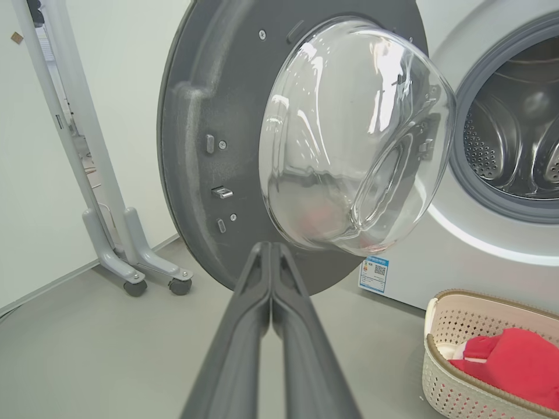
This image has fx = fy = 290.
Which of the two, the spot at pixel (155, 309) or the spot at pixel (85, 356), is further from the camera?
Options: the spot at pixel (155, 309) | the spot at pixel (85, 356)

the spot at pixel (155, 309)

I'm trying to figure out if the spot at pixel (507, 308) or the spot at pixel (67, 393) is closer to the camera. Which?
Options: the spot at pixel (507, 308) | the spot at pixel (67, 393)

the spot at pixel (67, 393)

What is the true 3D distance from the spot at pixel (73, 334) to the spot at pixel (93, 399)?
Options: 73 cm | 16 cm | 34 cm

16 cm

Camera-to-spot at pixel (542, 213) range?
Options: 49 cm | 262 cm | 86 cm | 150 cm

49 cm

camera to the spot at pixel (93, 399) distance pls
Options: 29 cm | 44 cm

44 cm

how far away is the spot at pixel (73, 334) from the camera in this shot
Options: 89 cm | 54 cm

54 cm

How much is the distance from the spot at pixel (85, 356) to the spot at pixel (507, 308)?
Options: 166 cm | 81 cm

81 cm

